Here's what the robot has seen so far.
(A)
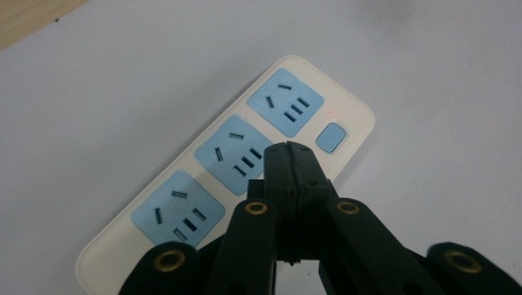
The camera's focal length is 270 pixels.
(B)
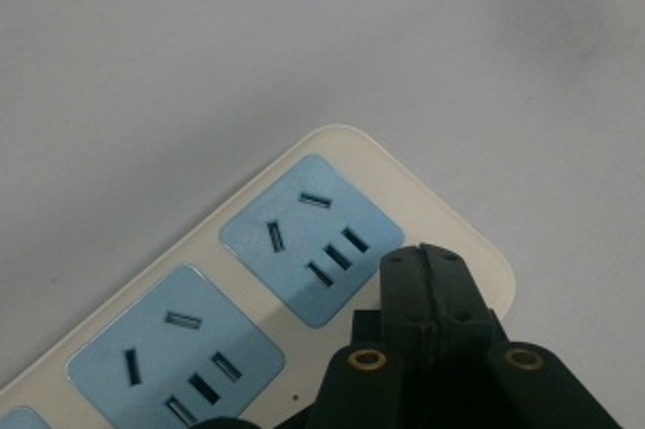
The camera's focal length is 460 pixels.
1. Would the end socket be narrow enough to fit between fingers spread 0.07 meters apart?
yes
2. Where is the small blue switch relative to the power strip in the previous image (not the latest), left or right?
right
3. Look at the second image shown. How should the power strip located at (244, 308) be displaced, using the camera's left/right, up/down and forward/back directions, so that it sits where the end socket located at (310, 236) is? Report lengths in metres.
right 0.014, up 0.017, forward 0.008
